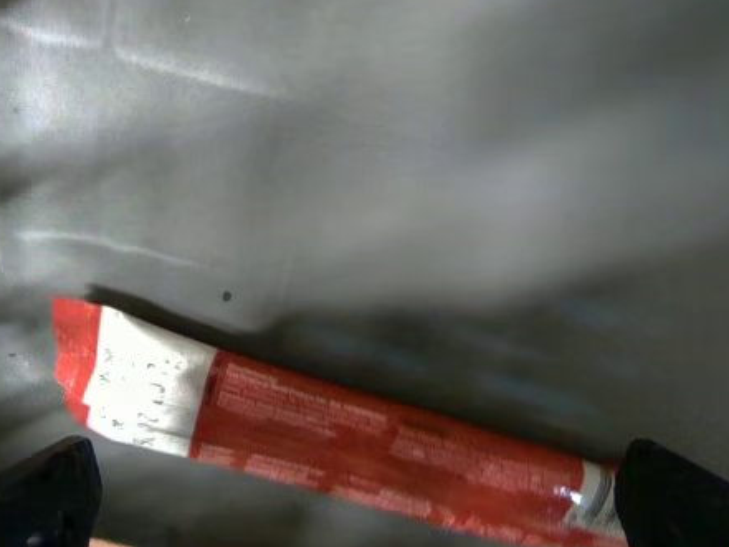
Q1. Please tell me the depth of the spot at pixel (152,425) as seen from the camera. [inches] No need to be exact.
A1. 4 inches.

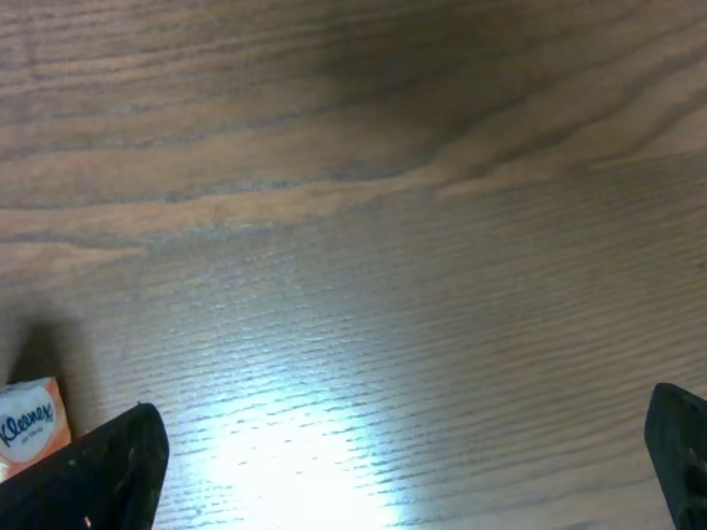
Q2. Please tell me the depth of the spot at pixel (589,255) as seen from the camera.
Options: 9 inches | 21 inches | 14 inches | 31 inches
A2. 9 inches

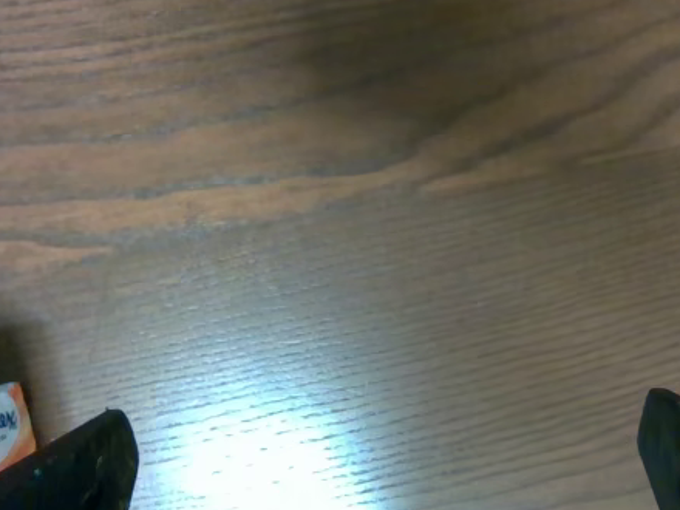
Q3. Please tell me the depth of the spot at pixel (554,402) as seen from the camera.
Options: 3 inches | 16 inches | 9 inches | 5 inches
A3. 9 inches

